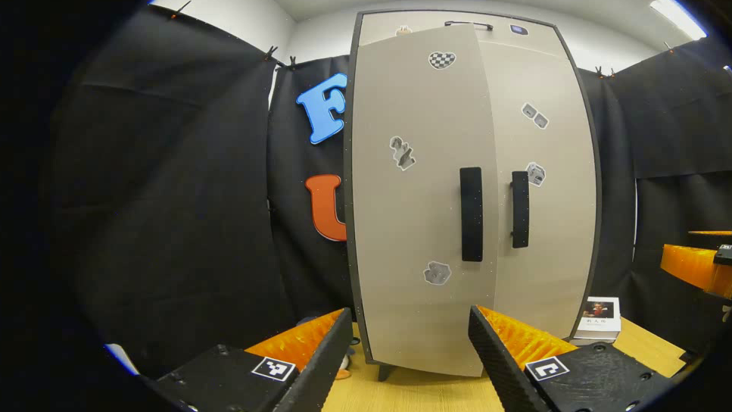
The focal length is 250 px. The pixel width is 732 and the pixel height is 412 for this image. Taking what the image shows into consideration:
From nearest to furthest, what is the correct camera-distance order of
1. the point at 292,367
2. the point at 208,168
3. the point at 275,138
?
the point at 292,367
the point at 208,168
the point at 275,138

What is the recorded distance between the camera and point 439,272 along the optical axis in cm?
34.9

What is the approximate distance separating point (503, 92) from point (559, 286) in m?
0.406

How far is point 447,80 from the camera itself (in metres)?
0.324

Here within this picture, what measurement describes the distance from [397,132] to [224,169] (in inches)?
28.07

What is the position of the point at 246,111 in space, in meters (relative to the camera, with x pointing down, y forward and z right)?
(-0.431, 0.851, -0.517)

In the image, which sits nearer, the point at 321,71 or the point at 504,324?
the point at 504,324

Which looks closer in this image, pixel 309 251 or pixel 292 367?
pixel 292 367

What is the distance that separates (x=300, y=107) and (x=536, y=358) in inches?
47.56

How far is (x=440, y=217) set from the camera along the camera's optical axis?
1.128ft

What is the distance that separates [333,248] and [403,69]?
2.769 ft

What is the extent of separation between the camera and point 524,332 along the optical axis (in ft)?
0.297

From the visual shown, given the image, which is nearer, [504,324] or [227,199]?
[504,324]

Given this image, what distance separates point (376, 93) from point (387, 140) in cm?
10.9

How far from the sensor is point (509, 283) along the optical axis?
323 millimetres

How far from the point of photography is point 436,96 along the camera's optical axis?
0.336 metres

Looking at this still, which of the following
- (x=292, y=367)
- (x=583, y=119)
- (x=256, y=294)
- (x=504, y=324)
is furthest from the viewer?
(x=256, y=294)

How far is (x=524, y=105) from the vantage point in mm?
307

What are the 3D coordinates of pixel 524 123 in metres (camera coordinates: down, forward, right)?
(-0.155, 0.309, 0.249)

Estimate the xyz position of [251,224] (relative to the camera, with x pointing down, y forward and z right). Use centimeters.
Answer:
(8.2, 89.5, -46.3)

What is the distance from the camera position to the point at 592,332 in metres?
0.323

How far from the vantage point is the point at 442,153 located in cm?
33.7

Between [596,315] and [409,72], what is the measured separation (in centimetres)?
83.5
